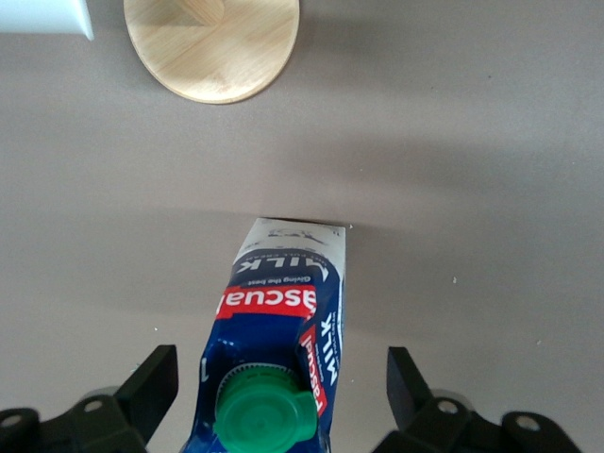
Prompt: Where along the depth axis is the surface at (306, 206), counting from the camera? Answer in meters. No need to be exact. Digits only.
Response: 0.30

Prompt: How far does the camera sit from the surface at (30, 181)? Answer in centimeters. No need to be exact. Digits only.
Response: 31

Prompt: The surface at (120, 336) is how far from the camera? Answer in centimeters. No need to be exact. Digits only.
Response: 35

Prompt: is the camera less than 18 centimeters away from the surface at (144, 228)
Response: no

